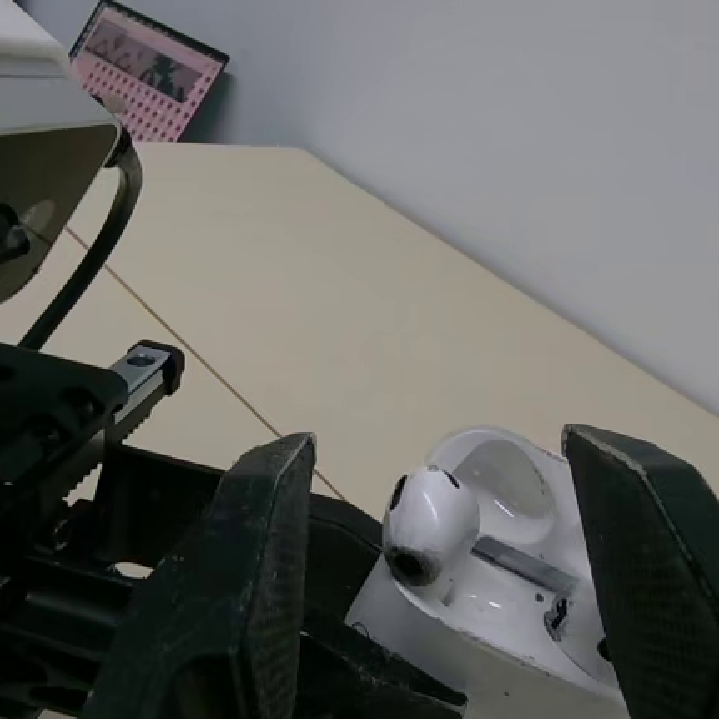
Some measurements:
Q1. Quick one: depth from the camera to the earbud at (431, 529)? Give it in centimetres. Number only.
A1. 9.7

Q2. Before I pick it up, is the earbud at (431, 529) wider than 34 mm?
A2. No

